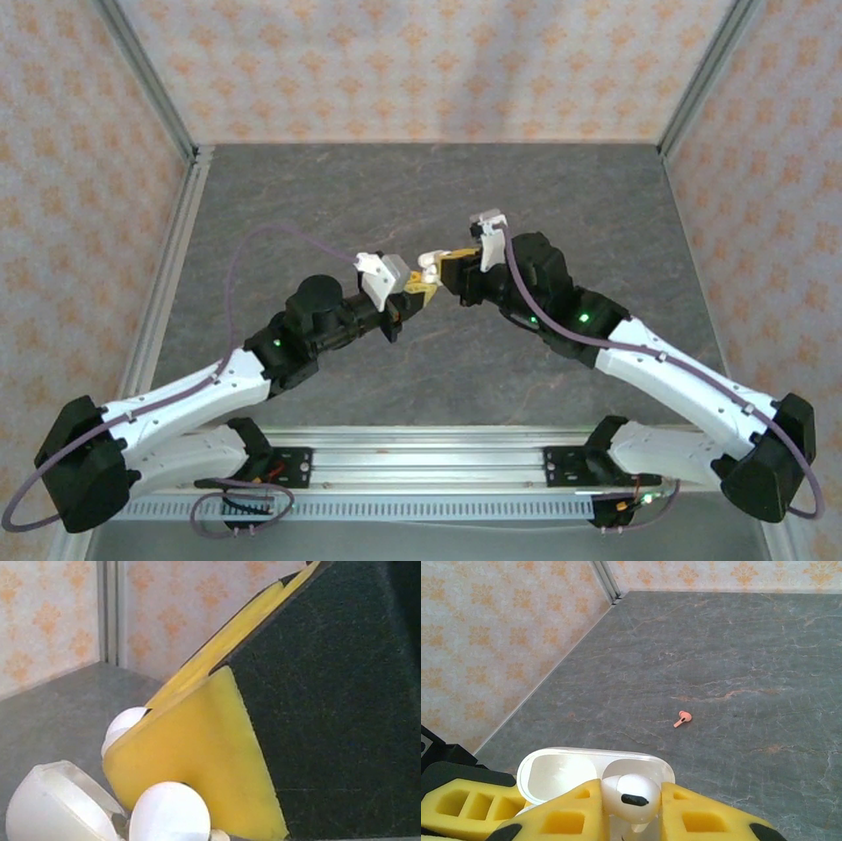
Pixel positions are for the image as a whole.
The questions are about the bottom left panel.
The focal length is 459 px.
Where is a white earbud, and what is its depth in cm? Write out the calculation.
Position in the image: (168, 823)
Edge pixels: (129, 824), (209, 824)
Size in the image = 209 − 129 = 80 px
Real size ≈ 1.4 cm
Depth = focal length × real size ÷ size in the image = 459 × 1.4 ÷ 80 = 8.0 cm
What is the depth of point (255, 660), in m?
0.078
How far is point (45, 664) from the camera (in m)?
0.780
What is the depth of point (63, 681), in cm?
77.8
